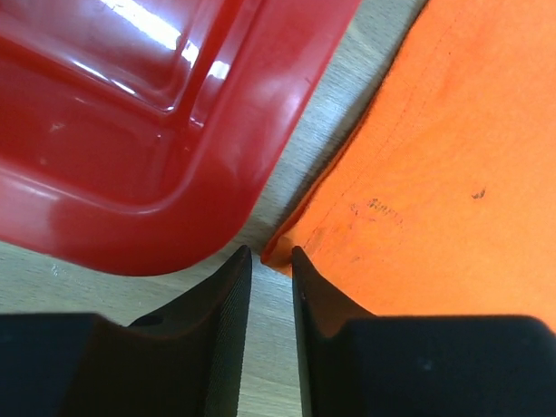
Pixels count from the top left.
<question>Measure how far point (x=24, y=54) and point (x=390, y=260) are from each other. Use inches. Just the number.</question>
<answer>6.3</answer>
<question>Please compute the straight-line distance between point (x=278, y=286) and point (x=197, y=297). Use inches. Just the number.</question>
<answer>2.9</answer>
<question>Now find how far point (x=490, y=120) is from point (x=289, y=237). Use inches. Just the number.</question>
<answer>4.0</answer>
